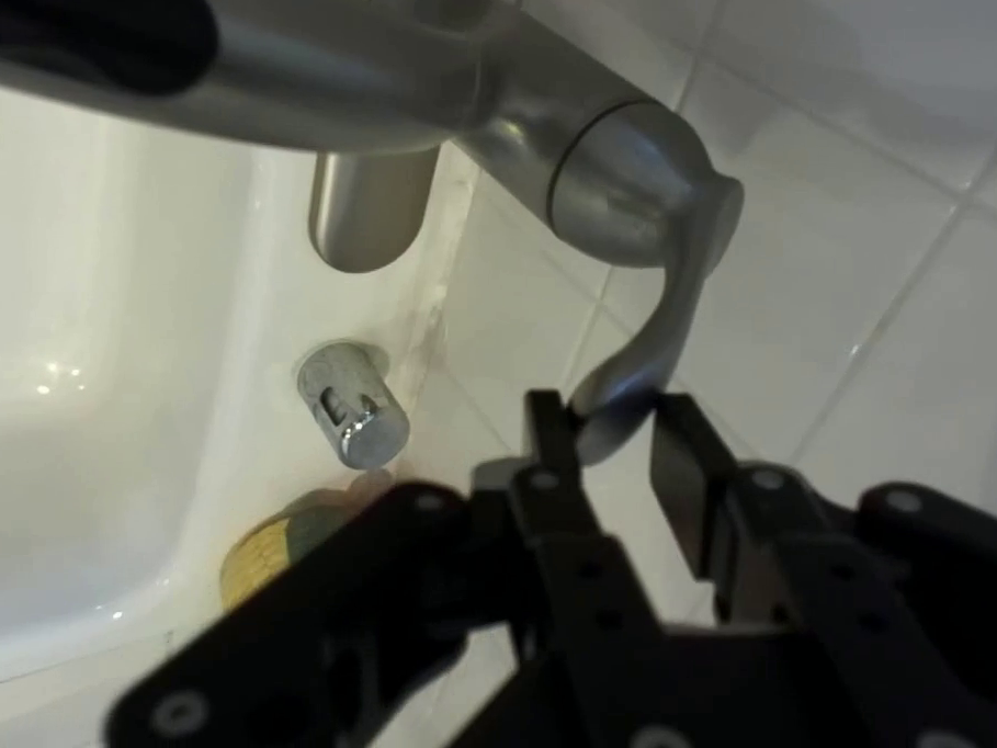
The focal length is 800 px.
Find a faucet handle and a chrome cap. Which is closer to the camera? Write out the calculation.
Faucet handle: at (680, 298), depth ≈ 19.3 cm
Chrome cap: at (353, 407), depth ≈ 42.7 cm
Comparison: 19.3 < 42.7
Closer: faucet handle
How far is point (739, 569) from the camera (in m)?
0.12
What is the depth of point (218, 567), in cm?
53.4
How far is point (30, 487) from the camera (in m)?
0.56
